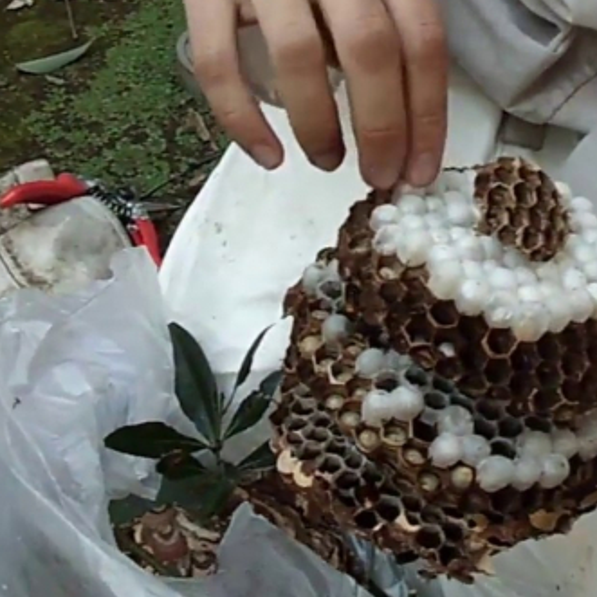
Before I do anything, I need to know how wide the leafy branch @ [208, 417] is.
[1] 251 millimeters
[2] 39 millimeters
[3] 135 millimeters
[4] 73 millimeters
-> 4
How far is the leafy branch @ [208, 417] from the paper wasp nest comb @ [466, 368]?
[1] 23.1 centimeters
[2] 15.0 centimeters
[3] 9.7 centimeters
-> 2
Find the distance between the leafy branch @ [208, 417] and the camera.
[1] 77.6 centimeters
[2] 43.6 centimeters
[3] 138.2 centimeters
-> 1
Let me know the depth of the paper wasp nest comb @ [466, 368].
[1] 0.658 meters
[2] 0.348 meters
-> 1
